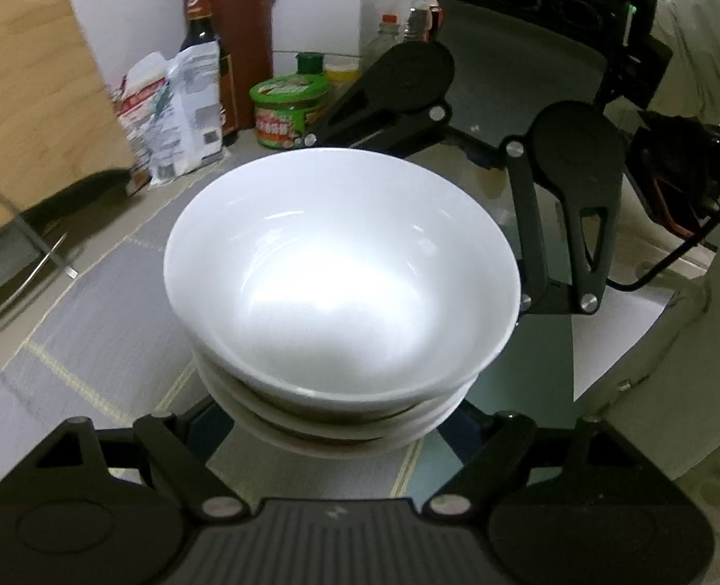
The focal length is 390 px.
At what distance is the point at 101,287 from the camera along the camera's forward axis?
0.952ft

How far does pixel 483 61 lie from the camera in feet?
0.46

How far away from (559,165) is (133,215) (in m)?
0.41

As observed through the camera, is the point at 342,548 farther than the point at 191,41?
No

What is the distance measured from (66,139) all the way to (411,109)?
337mm

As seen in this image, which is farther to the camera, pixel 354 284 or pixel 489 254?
pixel 354 284

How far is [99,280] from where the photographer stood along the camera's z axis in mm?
297

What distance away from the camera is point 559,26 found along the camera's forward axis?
0.365 feet

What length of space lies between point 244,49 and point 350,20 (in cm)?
15.9

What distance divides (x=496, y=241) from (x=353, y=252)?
0.200 ft

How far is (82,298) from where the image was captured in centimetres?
28.0

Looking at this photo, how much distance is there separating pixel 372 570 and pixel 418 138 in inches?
6.40

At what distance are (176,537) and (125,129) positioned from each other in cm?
46.2

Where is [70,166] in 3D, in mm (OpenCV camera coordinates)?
(-279, -126, 283)

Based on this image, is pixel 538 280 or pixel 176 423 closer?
pixel 176 423

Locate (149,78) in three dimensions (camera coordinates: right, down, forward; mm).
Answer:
(-251, -264, 366)

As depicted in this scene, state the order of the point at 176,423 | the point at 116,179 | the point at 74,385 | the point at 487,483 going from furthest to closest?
the point at 116,179
the point at 74,385
the point at 176,423
the point at 487,483

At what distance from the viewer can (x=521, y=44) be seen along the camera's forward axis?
12.9cm

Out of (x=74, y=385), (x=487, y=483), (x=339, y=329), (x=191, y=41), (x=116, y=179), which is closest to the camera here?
(x=487, y=483)

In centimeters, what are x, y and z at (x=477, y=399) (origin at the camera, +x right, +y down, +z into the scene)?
(7.6, 6.9, 23.5)

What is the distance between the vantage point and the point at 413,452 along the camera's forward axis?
0.688 ft

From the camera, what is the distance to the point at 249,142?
0.50 meters

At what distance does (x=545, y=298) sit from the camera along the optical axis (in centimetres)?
13.6
